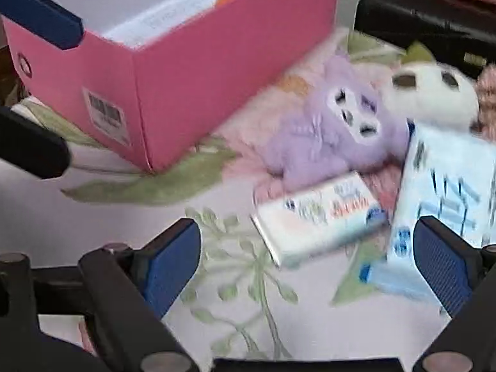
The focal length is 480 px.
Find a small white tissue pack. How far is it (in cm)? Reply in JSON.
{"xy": [320, 217], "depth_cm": 30.4}
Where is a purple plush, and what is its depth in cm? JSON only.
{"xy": [336, 124], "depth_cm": 34.6}
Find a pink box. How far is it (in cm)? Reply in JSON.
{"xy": [196, 76], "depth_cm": 34.0}
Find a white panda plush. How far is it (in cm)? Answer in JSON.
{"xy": [432, 89], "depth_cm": 35.9}
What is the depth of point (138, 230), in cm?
30.5
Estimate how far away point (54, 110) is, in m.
0.39
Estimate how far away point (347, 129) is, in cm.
34.6
